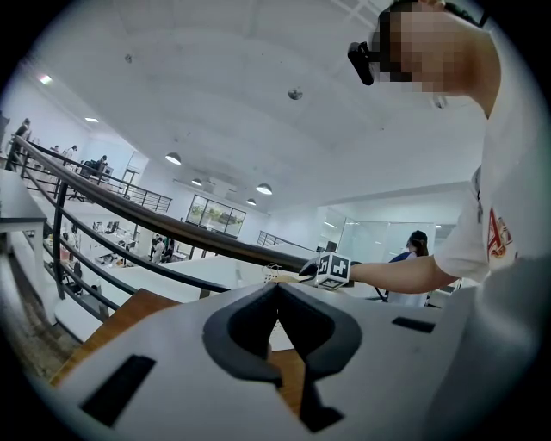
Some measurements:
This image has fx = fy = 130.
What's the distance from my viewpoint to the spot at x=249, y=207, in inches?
The range from the camera to the spot at x=249, y=207 is 257 in.
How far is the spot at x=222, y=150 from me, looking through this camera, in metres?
Measured from the camera, the spot at x=222, y=150 is 4.36 m away.
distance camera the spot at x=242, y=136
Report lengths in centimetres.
The distance between the lens and the spot at x=242, y=136 is 353 cm.
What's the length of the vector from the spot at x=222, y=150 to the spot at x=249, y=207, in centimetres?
Taking depth into account, the spot at x=222, y=150 and the spot at x=249, y=207 are 299 cm apart.
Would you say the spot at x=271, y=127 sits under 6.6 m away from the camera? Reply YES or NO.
YES.
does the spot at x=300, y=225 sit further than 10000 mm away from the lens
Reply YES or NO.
NO.
